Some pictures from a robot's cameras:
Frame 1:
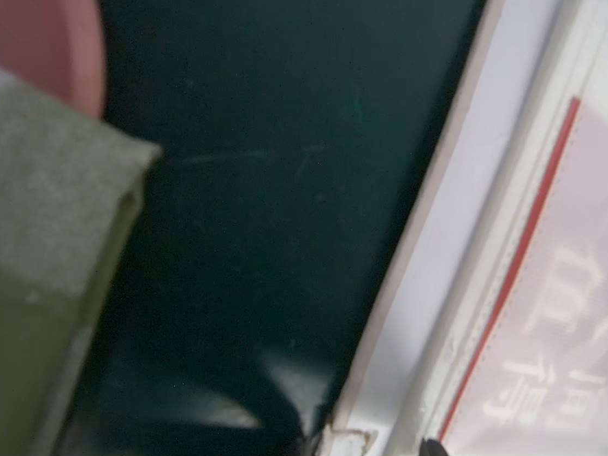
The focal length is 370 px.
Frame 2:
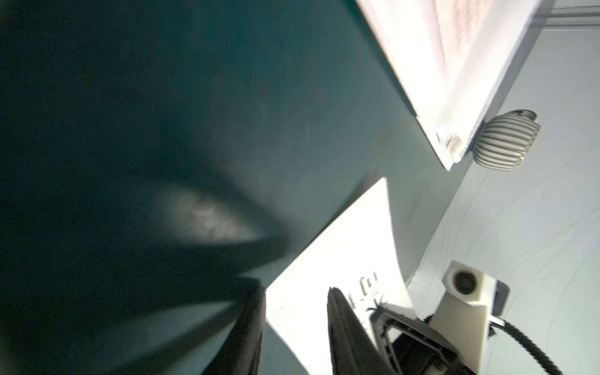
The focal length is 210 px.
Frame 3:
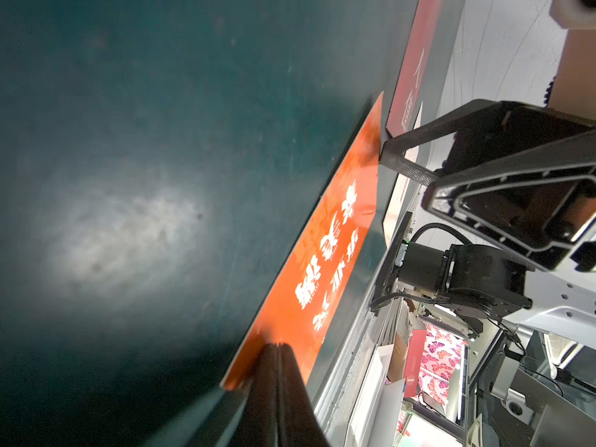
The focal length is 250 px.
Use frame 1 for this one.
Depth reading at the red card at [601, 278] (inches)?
3.9 inches
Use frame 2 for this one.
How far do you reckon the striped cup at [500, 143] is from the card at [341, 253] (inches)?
18.7 inches
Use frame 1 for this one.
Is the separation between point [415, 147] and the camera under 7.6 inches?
yes
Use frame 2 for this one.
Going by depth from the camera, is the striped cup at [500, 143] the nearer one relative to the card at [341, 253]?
no
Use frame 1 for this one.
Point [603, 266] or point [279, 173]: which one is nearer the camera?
point [279, 173]
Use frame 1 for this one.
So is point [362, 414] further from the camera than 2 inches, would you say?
yes
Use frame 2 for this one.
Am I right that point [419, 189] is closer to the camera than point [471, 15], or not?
no
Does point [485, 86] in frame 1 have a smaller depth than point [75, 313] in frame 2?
no
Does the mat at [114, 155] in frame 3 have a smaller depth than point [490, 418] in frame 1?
yes
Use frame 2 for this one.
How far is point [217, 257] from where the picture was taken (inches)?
2.9 inches
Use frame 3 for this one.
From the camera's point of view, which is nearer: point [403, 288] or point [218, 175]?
point [218, 175]
